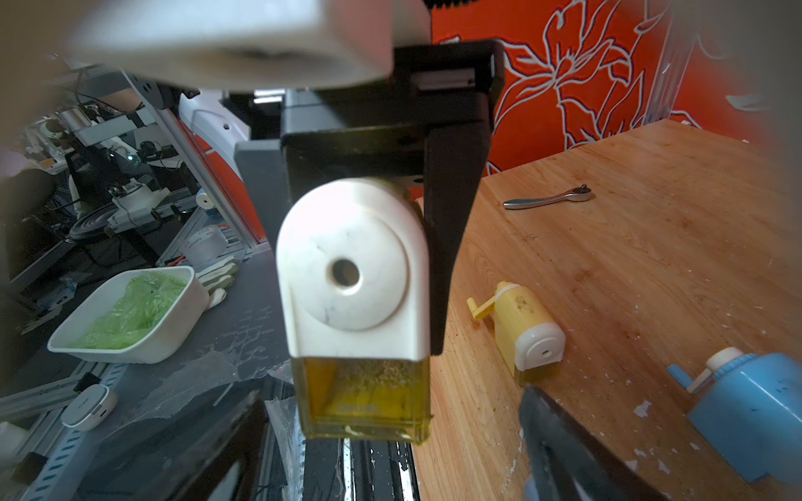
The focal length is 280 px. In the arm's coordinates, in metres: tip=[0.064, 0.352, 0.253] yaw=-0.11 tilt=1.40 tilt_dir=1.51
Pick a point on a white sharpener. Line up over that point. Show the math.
White sharpener: at (354, 268)
Where the gripper would land: (394, 404)
Gap right in the image ~ 0.000 m
Gap up in the image ~ 0.011 m
Image right, in the arm's axes = (cos(yaw), sin(yaw)) = (cos(-0.11), sin(-0.11)) = (0.994, -0.110)
Image up, in the arm's axes = (-sin(yaw), cos(yaw)) = (0.110, 0.994)
Move = gap right * image right + gap up * image up = 0.000 * (0.994, -0.110) + 0.011 * (0.110, 0.994) = (0.001, 0.011) m
Goal = tip + move = (0.064, 0.352) + (0.001, 0.011) = (0.065, 0.363) m
Distance to move = sqrt(0.001**2 + 0.011**2) = 0.011 m
Already lined up (within 0.02 m)? 0.011 < 0.02, so yes
